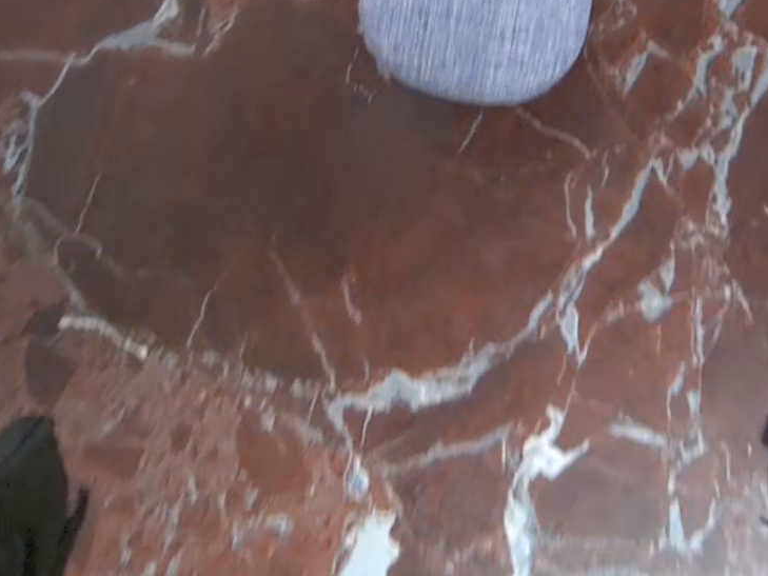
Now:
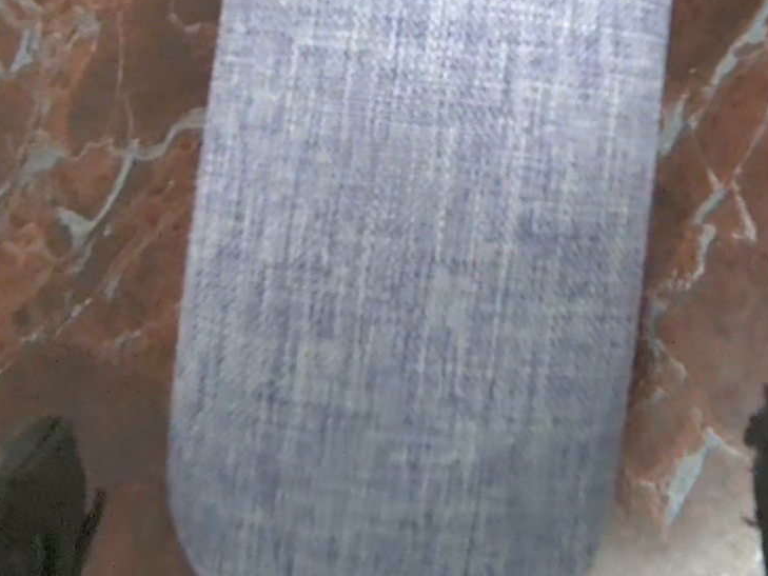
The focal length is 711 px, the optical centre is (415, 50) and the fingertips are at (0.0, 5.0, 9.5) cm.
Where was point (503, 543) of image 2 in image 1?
[533, 14]
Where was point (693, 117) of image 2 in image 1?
out of view
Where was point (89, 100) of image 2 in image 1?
out of view
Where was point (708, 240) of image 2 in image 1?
out of view
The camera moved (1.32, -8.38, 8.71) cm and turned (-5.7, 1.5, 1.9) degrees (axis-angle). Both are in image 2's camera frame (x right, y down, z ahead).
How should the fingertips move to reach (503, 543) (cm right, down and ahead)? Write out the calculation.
Same point in image 1: (533, 14)
Lens distortion: small
Corrected for the turn = (533, 14) rotated by (5.7, -1.5, -1.9) degrees = (513, -61)
Shift in y = -61 - 543 = -604 px
Pixels from centre = -61 - 50 = -111 px
Depth = (focal length * move down - pixels from centre * move ahead) / shift = (711 * (-8.38) - (-111) * 8.71) / (-604) = (-5958.18 - (-966.81)) / (-604) = -4991.37 / (-604) = 8.3 cm
Right of the camera: about 1.0 cm
Down from the camera: about 5.4 cm
Offset = (right, down, depth) - fingertips = (1.0, 5.4, 8.3) - (0.0, 5.0, 9.5) = (1.0, 0.4, -1.2) cm
Between the fingers? yes
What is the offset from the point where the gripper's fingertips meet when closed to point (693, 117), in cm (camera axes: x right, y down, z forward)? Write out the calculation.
Same point in image 1: out of view, so can't triangulate
Depth by eye: about 12.3 cm
Right of the camera = (x - centre x) * depth / focal length = (693 - 415) * 12.3 / 711 = 4.8 cm
Down from the camera = (y - centre y) * depth / focal length = (117 - 50) * 12.3 / 711 = 1.2 cm
Offset = (right, down, depth) - fingertips = (4.8, 1.2, 12.3) - (0.0, 5.0, 9.5) = (4.8, -3.8, 2.8) cm
Between the fingers? no
